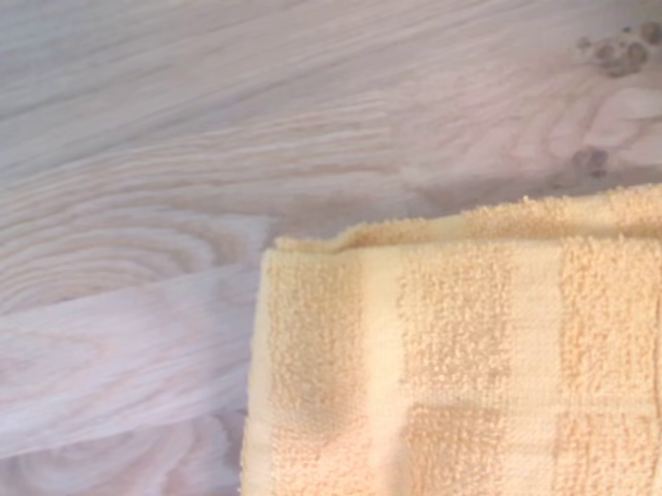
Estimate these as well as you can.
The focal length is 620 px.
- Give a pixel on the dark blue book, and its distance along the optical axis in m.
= Not found.
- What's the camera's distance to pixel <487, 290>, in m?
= 0.189
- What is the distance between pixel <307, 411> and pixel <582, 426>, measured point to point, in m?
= 0.080
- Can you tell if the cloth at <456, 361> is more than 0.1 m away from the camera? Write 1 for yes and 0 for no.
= 1
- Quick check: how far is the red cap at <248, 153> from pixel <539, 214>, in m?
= No red cap in view.
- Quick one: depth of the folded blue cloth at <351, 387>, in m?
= Not in view.
